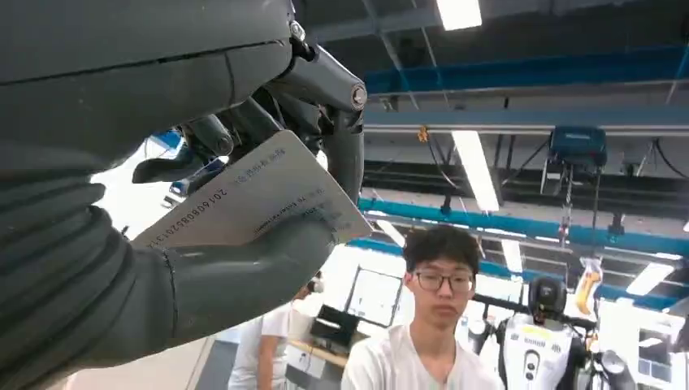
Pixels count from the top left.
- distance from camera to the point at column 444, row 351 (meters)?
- Roughly 0.818 meters.
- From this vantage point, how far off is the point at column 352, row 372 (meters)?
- Roughly 0.765 meters.
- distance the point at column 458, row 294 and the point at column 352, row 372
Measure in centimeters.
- Roughly 29.1 centimeters.
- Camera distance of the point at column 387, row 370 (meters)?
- Roughly 0.767 meters.
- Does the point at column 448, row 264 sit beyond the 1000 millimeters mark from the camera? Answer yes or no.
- No.
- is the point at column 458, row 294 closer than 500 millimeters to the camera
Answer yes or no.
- No.
